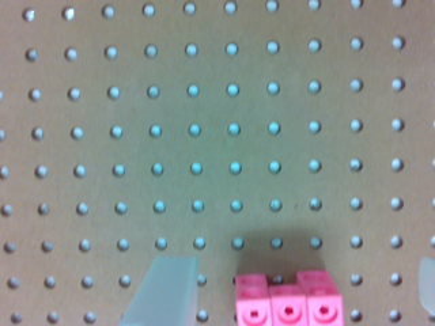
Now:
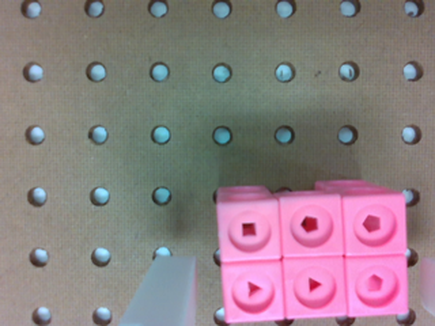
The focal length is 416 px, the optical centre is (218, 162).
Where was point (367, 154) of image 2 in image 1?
[328, 254]
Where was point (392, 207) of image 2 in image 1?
[335, 302]
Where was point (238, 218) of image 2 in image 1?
[248, 308]
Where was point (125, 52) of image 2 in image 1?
[177, 194]
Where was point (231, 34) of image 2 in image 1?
[242, 183]
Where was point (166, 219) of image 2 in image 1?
[204, 295]
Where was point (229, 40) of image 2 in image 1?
[240, 186]
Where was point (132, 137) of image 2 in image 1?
[182, 245]
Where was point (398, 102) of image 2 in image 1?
[347, 223]
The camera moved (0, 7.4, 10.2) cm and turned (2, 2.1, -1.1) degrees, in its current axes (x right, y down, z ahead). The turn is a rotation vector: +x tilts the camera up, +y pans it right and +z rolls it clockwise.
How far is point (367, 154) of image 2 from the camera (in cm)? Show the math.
Match in image 1: (328, 254)
Lens distortion: small
With the camera's turn undone = (328, 254) rotated by (-2, -2.1, 1.1) degrees = (311, 270)
Parallax in y = 270 - 154 = 116 px
Pixels from centre = 270 - 162 = 108 px
Depth = (focal length × move down - pixels from centre × move ahead) / parallax = (416 × 7.4 - 108 × 10.2) / 116 = (3078.4 - 1101.6) / 116 = 1976.8 / 116 = 17.0 cm
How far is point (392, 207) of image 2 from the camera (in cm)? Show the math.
Match in image 1: (335, 302)
Lens distortion: small
With the camera's turn undone = (335, 302) rotated by (-2, -2.1, 1.1) degrees = (317, 319)
Parallax in y = 319 - 207 = 112 px
Pixels from centre = 319 - 162 = 157 px
Depth = (focal length × move down - pixels from centre × move ahead) / parallax = (416 × 7.4 - 157 × 10.2) / 112 = (3078.4 - 1601.4) / 112 = 1477 / 112 = 13.2 cm
